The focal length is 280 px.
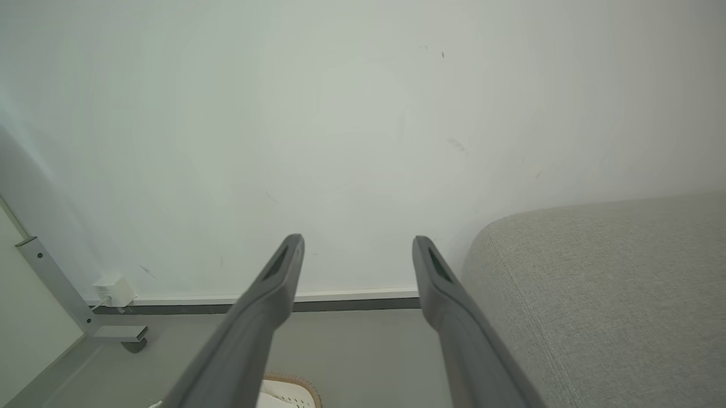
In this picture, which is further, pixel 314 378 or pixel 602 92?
pixel 314 378

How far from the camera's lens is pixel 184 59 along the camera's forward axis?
531mm

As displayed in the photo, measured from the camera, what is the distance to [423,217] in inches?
24.87

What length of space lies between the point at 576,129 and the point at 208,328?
3.388ft

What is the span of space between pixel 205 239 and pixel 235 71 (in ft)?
1.429

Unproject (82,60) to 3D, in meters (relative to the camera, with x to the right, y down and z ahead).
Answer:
(-0.598, -0.354, 0.550)

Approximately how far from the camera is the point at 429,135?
546 millimetres

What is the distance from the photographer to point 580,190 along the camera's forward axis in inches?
22.00

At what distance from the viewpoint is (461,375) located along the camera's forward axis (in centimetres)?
6.4

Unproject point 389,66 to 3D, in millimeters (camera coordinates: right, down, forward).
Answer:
(50, -291, 497)

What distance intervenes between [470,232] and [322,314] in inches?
18.49

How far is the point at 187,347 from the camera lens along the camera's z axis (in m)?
0.763

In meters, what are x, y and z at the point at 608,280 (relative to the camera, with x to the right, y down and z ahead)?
(0.260, 0.058, 0.281)

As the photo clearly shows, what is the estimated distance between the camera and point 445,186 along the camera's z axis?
0.591m

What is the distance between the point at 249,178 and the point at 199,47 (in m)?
0.268

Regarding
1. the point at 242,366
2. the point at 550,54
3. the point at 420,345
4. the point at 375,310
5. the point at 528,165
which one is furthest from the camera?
the point at 375,310

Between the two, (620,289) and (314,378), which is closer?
(620,289)

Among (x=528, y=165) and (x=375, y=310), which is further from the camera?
(x=375, y=310)

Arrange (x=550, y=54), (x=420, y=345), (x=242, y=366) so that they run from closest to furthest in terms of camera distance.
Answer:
(x=242, y=366)
(x=550, y=54)
(x=420, y=345)

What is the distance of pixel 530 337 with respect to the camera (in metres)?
0.284

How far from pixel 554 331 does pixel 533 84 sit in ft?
1.411

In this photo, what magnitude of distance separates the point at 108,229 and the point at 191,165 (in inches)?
15.09

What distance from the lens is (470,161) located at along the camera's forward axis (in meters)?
0.559
